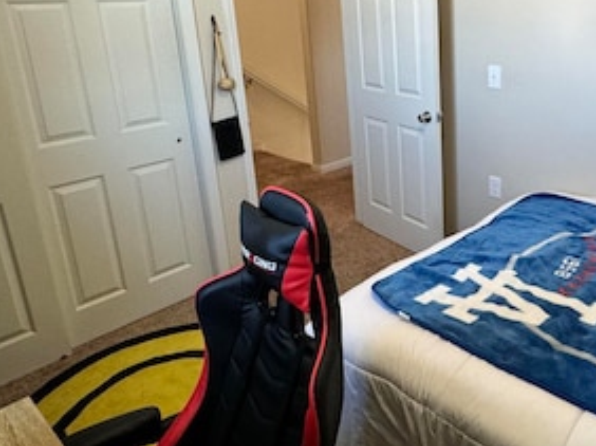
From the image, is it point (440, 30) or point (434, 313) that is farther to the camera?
point (440, 30)

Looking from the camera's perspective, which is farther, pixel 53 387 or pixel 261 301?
pixel 53 387

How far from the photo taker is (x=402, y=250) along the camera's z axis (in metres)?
3.21

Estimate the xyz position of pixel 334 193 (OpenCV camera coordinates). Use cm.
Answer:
(34, -26, 421)

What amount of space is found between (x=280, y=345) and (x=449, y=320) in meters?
0.58

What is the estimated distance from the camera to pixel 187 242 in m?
2.99

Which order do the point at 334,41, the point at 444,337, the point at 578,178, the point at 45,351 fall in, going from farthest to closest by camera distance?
the point at 334,41 > the point at 45,351 > the point at 578,178 > the point at 444,337

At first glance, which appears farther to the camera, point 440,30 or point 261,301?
point 440,30

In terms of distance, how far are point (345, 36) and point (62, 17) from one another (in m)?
1.48

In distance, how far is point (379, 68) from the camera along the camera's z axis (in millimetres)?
2976

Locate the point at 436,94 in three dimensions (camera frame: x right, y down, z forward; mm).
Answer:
(765, -709, 2652)

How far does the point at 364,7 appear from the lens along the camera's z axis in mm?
2911

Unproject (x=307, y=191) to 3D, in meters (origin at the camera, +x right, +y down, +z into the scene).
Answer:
(0.13, -0.28, 4.27)

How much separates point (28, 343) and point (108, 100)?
1.08m

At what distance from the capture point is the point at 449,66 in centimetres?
273

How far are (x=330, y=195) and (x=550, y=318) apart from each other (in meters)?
2.85

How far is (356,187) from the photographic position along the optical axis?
11.6ft

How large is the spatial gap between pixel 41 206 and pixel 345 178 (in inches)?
98.0

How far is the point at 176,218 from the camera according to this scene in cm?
293

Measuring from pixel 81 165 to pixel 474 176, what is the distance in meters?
1.95

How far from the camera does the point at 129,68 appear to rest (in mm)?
2605

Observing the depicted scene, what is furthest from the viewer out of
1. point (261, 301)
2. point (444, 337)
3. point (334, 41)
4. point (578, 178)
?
point (334, 41)

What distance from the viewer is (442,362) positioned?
1374 mm
